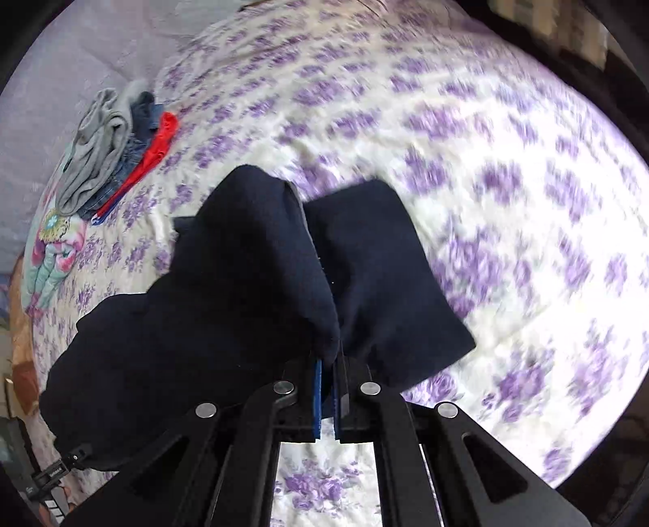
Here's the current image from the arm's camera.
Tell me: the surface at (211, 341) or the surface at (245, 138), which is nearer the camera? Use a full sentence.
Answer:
Between the surface at (211, 341) and the surface at (245, 138), the one closer to the camera is the surface at (211, 341).
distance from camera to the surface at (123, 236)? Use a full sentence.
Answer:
The depth of the surface at (123, 236) is 284 millimetres.
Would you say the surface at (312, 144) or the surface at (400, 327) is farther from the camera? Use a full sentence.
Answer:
Comparing the surface at (312, 144) with the surface at (400, 327), the object at greater depth is the surface at (312, 144).
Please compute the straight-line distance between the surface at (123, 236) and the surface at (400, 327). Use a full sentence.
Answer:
The actual distance between the surface at (123, 236) and the surface at (400, 327) is close to 390 millimetres.
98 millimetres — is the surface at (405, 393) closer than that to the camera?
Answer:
No
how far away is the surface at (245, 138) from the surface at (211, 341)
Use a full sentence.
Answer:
Going straight from the surface at (211, 341) to the surface at (245, 138) covers 247 millimetres.
